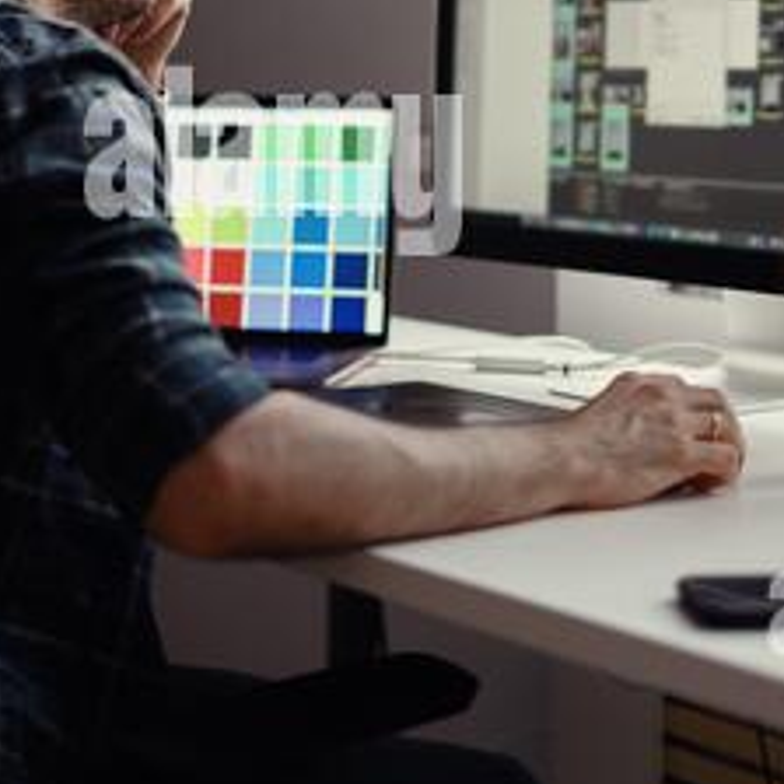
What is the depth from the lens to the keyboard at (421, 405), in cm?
147.2
